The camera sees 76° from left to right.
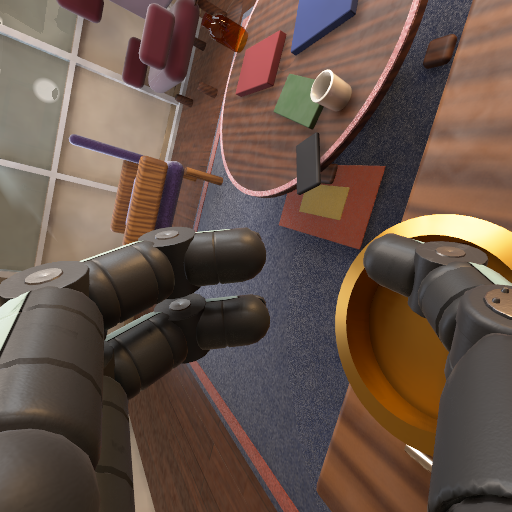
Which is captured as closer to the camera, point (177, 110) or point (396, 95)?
point (396, 95)

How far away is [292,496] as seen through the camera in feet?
4.828

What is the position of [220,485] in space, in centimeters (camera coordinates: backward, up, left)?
(-201.1, -142.2, 22.0)

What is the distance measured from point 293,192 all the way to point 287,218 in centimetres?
14.5

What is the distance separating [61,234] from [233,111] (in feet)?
9.822

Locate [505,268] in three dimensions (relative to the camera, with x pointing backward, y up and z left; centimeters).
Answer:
(-19.6, -0.8, -15.1)

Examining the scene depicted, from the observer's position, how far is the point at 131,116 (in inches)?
146.83

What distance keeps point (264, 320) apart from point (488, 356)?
0.077 metres

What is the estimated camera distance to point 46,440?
0.152 ft

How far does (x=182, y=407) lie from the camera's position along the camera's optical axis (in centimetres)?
263.5

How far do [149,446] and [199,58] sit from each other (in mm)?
4061

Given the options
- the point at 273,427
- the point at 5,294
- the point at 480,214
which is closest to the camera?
the point at 5,294

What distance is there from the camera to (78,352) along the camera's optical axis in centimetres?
6.6

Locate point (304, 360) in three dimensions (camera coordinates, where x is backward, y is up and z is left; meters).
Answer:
(-1.533, -0.494, -0.229)

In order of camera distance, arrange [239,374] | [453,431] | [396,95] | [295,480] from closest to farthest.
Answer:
[453,431], [396,95], [295,480], [239,374]

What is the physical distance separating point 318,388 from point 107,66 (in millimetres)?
3831

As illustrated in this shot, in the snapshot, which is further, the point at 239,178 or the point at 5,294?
the point at 239,178

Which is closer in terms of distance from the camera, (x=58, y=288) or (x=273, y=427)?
(x=58, y=288)

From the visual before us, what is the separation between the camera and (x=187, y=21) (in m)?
2.718

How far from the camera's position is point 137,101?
3722 mm

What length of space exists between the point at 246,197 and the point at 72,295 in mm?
2173

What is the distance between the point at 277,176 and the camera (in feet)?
3.882

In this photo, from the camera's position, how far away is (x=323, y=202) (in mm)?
1558
